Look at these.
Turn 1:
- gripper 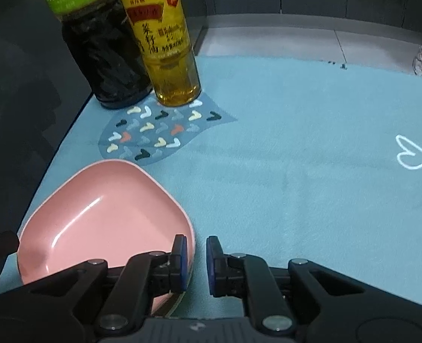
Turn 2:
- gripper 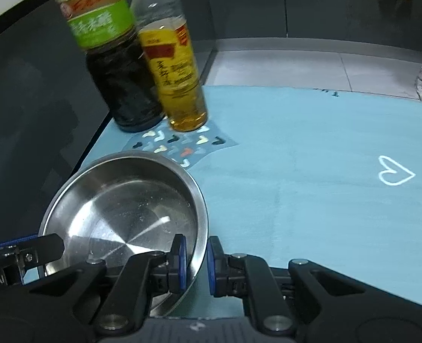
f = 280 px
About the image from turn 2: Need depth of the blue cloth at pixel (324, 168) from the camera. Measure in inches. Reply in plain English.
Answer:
Close to 11.2 inches.
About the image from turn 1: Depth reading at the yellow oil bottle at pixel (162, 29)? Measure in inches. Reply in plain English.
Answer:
It's 8.9 inches away.
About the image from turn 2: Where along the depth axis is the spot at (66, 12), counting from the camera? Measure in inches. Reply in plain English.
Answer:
About 9.1 inches from the camera.
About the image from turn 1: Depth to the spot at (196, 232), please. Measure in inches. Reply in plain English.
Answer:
Roughly 8.6 inches.
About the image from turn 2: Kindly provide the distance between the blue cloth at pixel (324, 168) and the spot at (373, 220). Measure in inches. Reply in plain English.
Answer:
approx 3.1 inches
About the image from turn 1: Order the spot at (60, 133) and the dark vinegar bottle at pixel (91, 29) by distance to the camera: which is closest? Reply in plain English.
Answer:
The dark vinegar bottle at pixel (91, 29) is the nearer one.
